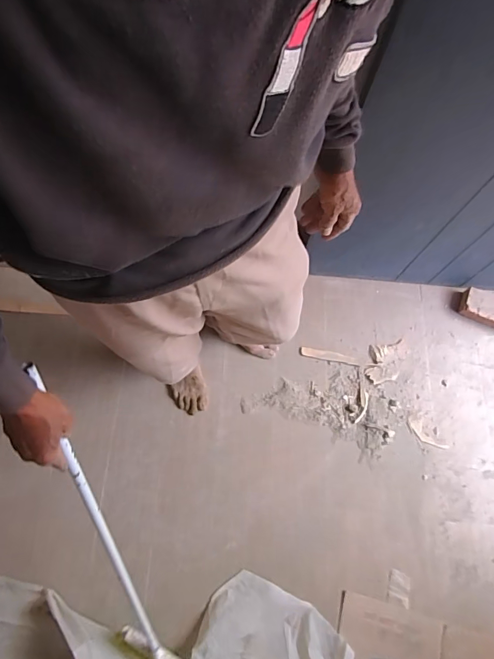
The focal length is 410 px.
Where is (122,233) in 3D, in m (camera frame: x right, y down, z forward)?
(-0.096, -0.073, 0.296)

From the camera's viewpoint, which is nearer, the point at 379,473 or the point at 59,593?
the point at 59,593

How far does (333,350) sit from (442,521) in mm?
507

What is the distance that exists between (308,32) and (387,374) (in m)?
1.12

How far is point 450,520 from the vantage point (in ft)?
3.70

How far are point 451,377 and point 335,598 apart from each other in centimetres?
66.3

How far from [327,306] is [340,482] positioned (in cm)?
50.0

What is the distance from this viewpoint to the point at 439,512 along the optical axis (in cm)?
112.9

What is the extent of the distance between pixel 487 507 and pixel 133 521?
3.010 ft

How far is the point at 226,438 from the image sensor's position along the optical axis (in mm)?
1135

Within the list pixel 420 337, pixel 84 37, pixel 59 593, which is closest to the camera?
pixel 84 37

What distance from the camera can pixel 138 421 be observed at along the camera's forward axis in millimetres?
1132

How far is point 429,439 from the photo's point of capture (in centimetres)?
117.7

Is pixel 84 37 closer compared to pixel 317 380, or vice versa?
pixel 84 37

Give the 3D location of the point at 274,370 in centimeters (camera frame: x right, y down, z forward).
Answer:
(6.8, 11.6, 120.8)

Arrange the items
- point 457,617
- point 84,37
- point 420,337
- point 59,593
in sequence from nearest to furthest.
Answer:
point 84,37, point 59,593, point 457,617, point 420,337

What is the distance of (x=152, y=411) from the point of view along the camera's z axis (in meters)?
1.14

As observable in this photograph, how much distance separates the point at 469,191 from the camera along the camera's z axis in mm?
915

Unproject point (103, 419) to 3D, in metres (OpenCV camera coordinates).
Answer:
(-0.415, 0.251, 1.131)

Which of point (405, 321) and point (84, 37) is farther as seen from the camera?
point (405, 321)

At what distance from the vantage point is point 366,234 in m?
1.08

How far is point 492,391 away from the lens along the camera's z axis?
4.094 ft

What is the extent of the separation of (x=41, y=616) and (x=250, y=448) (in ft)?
2.12
